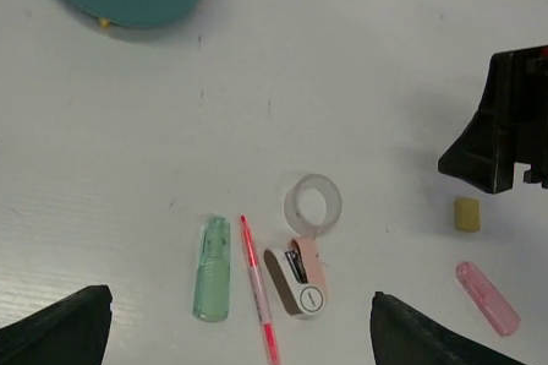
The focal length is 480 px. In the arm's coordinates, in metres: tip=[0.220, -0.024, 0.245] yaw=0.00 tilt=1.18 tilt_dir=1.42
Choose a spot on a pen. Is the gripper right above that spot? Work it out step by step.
Pen: pixel (252, 260)
Going straight down, the gripper lands at: (143, 346)
Gap right in the picture ≈ 0.083 m
Gap up in the picture ≈ 0.073 m
Picture right, in the arm's axes = (cos(yaw), sin(yaw)) = (cos(0.00), sin(0.00)) = (1.000, 0.000)
Picture up, in the arm's axes = (-sin(yaw), cos(yaw)) = (0.000, 1.000)
Move = gap right * picture right + gap up * picture up = 0.083 * (1.000, 0.000) + 0.073 * (0.000, 1.000) = (0.083, 0.073) m
Goal = tip + move = (0.220, -0.024) + (0.083, 0.073) = (0.303, 0.049) m
Length of the move = sqrt(0.083^2 + 0.073^2) = 0.111 m
Lined up (within 0.02 m)? 0.111 >= 0.02, so no
